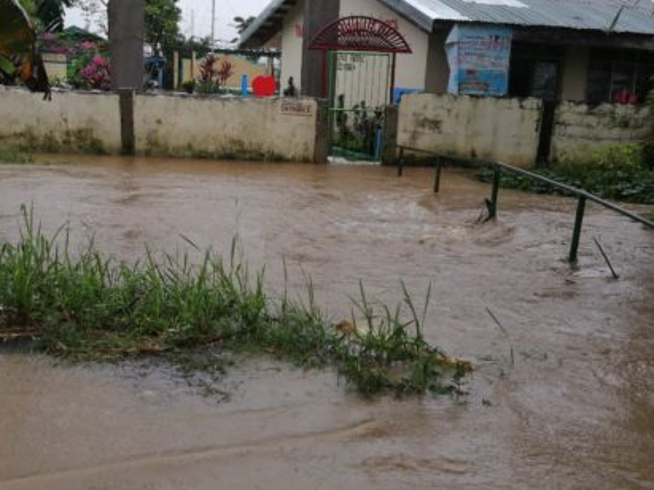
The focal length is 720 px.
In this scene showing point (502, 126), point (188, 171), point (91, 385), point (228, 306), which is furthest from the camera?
point (502, 126)

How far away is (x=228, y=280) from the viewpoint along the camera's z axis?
14.5ft

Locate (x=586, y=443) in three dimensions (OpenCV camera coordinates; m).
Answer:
(1.15, 0.88, 3.24)

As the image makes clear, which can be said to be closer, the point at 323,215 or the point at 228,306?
the point at 228,306

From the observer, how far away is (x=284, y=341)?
13.0 ft

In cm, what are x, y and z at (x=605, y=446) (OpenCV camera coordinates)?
(123, 89, 323)

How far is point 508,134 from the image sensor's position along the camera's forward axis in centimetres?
1343

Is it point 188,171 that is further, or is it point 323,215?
point 188,171

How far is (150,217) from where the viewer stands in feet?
24.5

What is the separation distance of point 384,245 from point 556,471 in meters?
4.02

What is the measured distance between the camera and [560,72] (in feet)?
56.0

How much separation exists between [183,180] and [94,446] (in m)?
7.57

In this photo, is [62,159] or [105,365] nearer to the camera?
[105,365]

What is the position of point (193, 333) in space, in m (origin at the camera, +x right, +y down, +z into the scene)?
(-0.74, 0.48, 3.97)

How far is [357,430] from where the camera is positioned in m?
3.18

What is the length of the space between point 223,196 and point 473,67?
6979 mm

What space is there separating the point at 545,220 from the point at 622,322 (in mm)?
4009

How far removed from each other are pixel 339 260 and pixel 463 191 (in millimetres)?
5213

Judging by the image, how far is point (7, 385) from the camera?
3366mm

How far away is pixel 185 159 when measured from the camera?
12.4 m

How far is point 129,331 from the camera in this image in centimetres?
399

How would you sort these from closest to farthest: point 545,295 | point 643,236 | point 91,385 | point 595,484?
point 595,484 < point 91,385 < point 545,295 < point 643,236

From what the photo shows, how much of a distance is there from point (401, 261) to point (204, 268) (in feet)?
7.89
